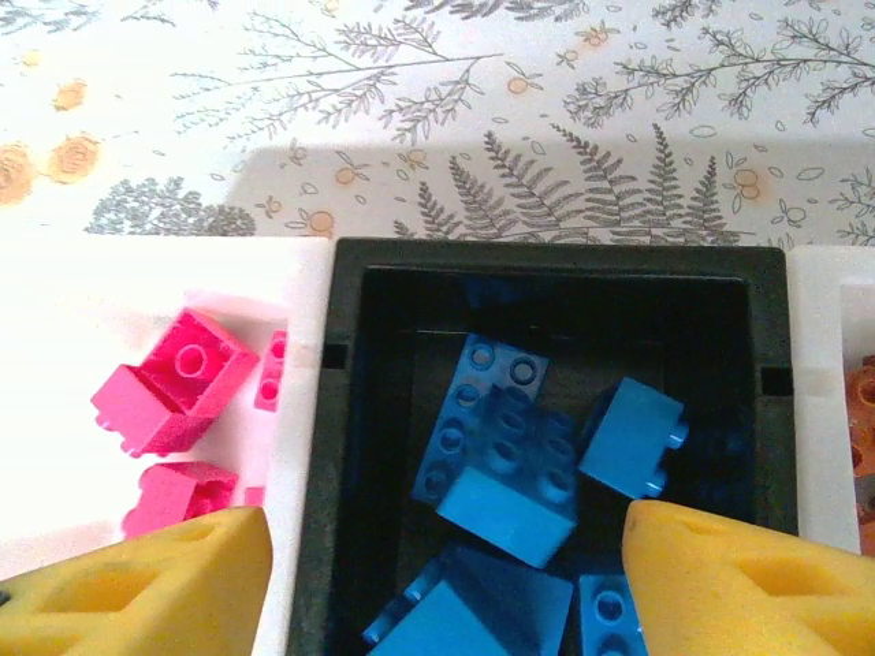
<question>Picture this frame reflected across its horizontal center line. On which side of the pink brick at pixel <181, 491>, right or left, does the blue brick at pixel <512, 495> land?
1: left 2: right</question>
<answer>2: right</answer>
<question>If the image is rotated 180 degrees, which side of the blue brick at pixel <512, 495> does the pink brick at pixel <181, 491> end up on: right or left?
1: right 2: left</question>
<answer>1: right</answer>
<question>In a top-bottom mirrored copy of this photo, which side shows the blue lego at pixel <633, 424>, left or right?
1: left 2: right</question>
<answer>2: right</answer>
